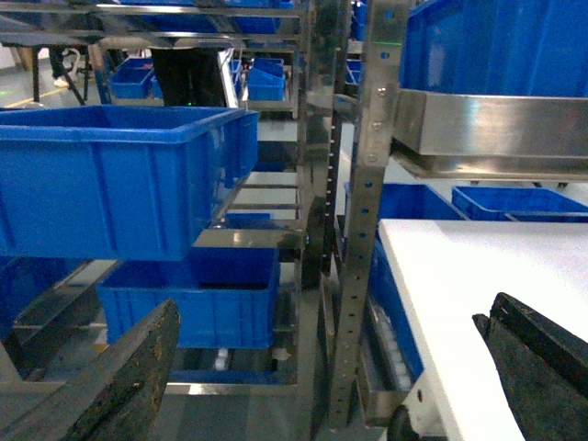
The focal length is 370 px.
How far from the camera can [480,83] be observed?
0.48m

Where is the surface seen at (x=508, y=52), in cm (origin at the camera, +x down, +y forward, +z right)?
(-21.2, 44.2, 24.7)

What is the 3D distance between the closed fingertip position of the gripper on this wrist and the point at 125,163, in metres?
0.41

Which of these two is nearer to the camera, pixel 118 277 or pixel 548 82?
pixel 548 82

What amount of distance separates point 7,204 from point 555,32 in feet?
2.25

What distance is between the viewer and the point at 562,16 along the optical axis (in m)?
0.42

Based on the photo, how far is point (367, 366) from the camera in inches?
31.68

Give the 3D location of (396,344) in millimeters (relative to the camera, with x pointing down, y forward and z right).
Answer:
(276, 886, 225)

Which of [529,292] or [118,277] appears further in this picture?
[118,277]

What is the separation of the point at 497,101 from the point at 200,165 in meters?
0.40

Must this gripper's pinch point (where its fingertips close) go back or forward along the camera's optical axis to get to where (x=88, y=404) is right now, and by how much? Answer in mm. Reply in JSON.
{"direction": "back", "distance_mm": 37}

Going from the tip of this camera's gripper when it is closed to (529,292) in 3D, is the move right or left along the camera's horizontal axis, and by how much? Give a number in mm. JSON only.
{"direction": "right", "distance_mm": 254}

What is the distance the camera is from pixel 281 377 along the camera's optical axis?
86.9cm

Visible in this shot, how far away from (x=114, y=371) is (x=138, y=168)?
411 millimetres

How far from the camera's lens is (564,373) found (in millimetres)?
75

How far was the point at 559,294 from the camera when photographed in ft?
1.39

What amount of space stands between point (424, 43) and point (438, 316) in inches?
21.28

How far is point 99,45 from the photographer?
1134 mm

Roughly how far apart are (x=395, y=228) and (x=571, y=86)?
0.910 feet

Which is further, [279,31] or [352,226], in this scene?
[279,31]

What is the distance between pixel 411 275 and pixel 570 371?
1.277 ft

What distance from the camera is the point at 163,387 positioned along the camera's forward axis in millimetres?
90

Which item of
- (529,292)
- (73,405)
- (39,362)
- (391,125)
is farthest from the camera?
(39,362)

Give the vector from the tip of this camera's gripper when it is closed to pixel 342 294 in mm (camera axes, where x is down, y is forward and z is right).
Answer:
(113, 668, 74)

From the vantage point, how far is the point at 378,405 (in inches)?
30.23

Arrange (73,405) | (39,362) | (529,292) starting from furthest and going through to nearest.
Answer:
(39,362) > (529,292) > (73,405)

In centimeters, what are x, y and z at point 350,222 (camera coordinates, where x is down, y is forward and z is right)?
(-1.1, 66.1, 8.5)
